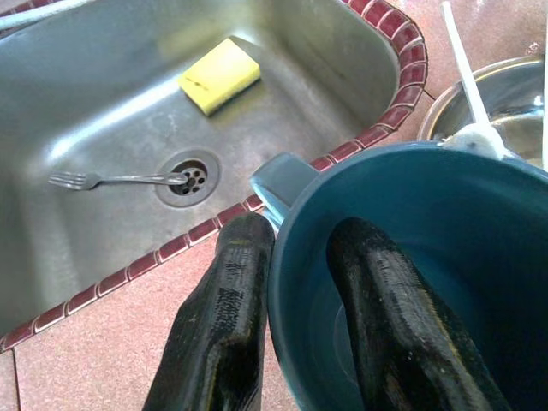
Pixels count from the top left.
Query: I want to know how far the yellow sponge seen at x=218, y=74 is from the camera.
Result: 44.3 centimetres
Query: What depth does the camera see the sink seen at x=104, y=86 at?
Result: 42.9 centimetres
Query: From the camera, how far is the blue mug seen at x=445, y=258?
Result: 12.3 centimetres
